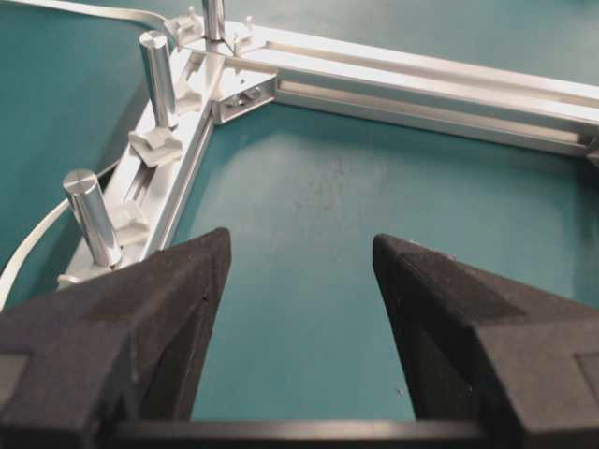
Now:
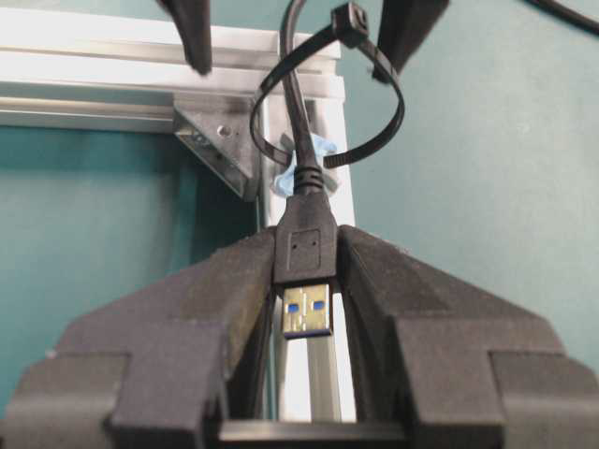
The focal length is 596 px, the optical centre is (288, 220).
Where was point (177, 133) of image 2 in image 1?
[588, 155]
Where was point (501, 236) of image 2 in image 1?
out of view
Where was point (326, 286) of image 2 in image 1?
out of view
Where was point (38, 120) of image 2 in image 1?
[501, 136]
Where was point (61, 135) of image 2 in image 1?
[509, 148]
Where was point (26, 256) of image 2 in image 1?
[499, 211]
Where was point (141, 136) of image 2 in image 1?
[558, 156]
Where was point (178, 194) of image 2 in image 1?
[586, 193]
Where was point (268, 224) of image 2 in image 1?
out of view
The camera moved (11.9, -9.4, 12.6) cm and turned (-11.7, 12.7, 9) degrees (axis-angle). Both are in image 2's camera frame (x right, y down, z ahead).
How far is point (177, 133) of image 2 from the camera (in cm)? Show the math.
In image 1: (588, 155)
Lens distortion: small
With the camera's turn undone = (588, 155) rotated by (11.7, -12.7, -9) degrees = (425, 2)
Parallax in x = 425 - 177 = 248 px
Pixels from centre = 425 - 288 = 137 px
Depth = (focal length × move right - pixels from centre × move ahead) / parallax = (596 × 11.9 - 137 × 12.6) / 248 = (7092.4 - 1726.2) / 248 = 5366.2 / 248 = 21.6 cm
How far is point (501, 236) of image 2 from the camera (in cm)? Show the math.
In image 1: out of view, so can't triangulate
Depth by eye ≈ 23.5 cm
